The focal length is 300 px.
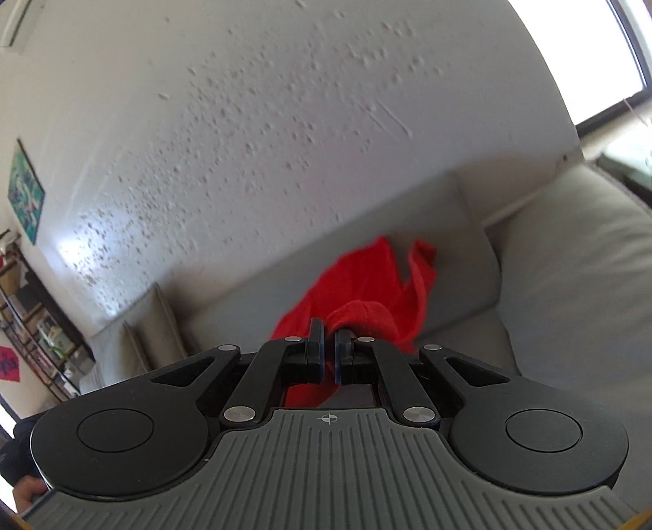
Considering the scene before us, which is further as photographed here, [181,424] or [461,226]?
[461,226]

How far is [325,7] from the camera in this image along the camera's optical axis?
47.9 cm

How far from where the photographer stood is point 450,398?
0.067 metres

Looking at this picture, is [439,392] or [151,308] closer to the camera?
[439,392]

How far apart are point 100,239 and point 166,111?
62.4cm

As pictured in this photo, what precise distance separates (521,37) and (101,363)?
5.545 feet

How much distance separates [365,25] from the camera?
489 mm

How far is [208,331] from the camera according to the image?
85.1 cm

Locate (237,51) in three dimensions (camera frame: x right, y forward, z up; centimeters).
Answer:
(-21.8, 55.1, 47.0)

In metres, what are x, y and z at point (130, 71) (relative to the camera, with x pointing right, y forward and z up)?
(-0.573, 0.593, 0.529)

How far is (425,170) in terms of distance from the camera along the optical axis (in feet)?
2.034

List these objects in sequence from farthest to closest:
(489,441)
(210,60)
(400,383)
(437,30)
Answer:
(210,60), (437,30), (400,383), (489,441)

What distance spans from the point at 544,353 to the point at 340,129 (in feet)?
1.849

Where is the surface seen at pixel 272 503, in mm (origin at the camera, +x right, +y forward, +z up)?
(-9, 35, -38)

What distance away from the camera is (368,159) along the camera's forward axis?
0.634 m

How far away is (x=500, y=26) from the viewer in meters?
0.424

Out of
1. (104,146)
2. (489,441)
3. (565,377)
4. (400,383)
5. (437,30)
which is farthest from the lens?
(104,146)

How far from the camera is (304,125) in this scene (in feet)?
2.038

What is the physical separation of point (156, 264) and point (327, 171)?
675 mm

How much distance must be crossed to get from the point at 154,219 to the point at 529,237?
0.976 metres

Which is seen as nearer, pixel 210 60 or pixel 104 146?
pixel 210 60

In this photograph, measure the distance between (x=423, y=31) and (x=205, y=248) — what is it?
31.22 inches

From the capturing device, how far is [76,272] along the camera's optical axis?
1073 millimetres
